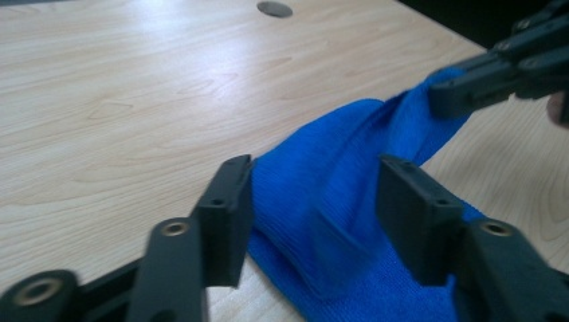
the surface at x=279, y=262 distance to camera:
16 centimetres
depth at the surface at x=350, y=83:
31 centimetres
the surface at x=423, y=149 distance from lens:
17 centimetres
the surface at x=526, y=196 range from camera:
25 centimetres
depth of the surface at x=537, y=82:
15 centimetres
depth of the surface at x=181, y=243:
6 centimetres
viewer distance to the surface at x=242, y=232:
8 centimetres
